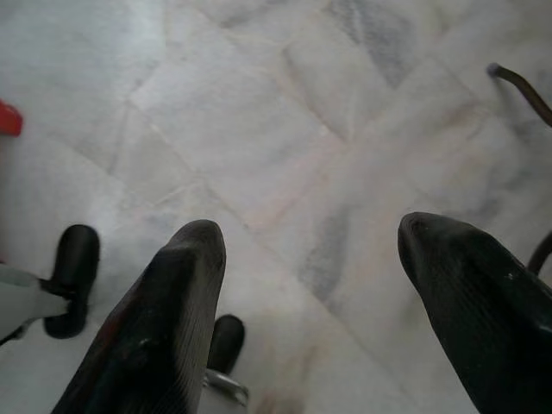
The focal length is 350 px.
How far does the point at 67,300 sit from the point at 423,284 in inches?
24.92

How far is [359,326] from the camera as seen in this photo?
0.697 m

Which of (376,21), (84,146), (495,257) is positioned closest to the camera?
(495,257)

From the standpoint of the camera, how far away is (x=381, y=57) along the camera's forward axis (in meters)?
0.809

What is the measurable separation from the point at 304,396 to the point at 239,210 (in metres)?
0.374

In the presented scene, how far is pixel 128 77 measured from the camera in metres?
0.695

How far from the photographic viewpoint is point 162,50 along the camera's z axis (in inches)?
28.15

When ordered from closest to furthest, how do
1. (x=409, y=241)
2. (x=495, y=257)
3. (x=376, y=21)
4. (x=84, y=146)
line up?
1. (x=495, y=257)
2. (x=409, y=241)
3. (x=84, y=146)
4. (x=376, y=21)

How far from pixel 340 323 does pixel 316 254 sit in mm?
141

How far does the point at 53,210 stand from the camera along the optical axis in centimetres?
63.7

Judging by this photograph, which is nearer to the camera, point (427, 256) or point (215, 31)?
point (427, 256)

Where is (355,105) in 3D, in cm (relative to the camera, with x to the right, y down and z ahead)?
(17.6, -21.8, 77.4)

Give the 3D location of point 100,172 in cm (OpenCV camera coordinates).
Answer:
(-33.3, -6.0, 65.9)

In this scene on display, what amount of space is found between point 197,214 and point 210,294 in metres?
0.608

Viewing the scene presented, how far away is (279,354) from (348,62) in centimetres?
63.7

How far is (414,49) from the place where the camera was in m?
0.838

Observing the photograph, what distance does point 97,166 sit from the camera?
25.97 inches

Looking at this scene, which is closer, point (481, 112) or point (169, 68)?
point (169, 68)

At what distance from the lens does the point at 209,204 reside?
683 millimetres

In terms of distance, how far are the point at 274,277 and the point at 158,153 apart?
33.1 centimetres

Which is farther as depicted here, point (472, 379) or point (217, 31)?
point (217, 31)

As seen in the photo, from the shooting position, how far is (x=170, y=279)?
0.215 feet

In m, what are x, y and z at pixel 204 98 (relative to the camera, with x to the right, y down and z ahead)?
(-0.146, -0.215, 0.715)
